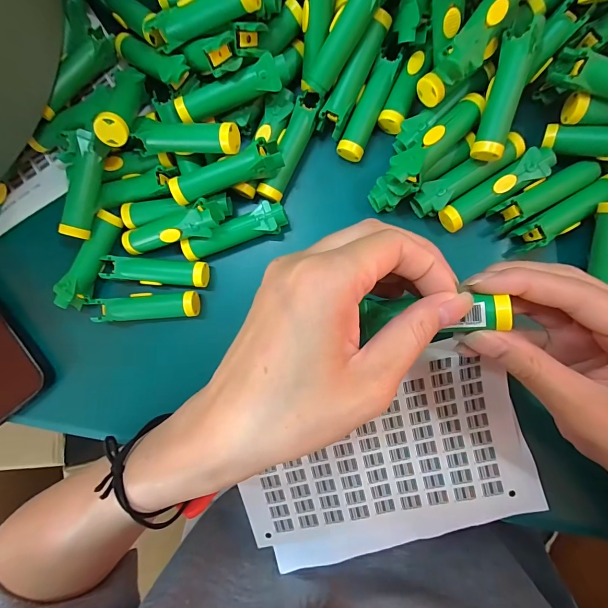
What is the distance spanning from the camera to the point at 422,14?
0.735 ft

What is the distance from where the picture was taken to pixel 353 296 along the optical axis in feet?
0.430

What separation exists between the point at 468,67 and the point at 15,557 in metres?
0.384

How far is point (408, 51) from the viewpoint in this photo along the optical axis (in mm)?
248

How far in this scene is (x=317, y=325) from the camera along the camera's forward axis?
124 mm

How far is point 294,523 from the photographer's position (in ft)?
0.891

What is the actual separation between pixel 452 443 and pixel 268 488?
14.3cm

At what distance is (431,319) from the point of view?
0.152 metres

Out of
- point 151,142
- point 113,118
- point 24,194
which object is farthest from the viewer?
point 24,194

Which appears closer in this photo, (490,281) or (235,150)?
(490,281)

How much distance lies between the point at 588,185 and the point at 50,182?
411 millimetres

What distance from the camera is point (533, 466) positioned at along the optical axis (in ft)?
0.832

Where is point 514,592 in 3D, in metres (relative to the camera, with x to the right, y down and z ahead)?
(0.157, 0.215, 0.259)

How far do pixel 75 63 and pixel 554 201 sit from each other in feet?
1.162

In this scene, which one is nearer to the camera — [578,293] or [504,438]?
[578,293]

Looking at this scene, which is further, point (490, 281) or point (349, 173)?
point (349, 173)

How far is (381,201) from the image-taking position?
249mm

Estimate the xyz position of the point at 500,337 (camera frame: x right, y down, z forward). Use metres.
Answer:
(0.094, 0.016, 0.167)

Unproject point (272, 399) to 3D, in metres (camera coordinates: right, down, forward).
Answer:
(-0.012, 0.035, 0.128)

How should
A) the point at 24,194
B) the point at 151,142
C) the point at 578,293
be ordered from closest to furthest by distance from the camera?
the point at 578,293
the point at 151,142
the point at 24,194

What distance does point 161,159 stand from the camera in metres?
0.262

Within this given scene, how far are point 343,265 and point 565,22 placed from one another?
0.234 metres

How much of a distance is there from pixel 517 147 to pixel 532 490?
24.6 centimetres
